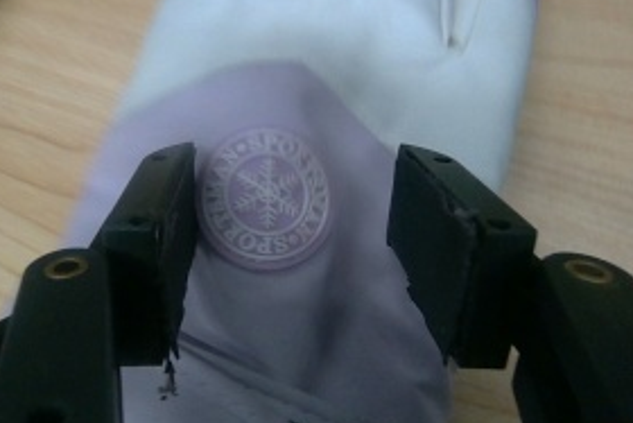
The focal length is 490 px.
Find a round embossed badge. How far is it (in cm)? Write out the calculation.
Location: (265, 184)
Edge pixels: (264, 130), (264, 268)
Span in pixels = 268 - 130 = 138 px
Physical span ≈ 2.6 cm
Depth = focal length * physical span / span in pixels = 490 * 2.6 / 138 = 9.2 cm
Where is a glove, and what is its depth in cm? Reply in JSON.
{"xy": [337, 46], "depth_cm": 11.2}
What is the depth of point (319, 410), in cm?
8.4
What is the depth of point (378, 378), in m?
0.085
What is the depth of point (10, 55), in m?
0.182
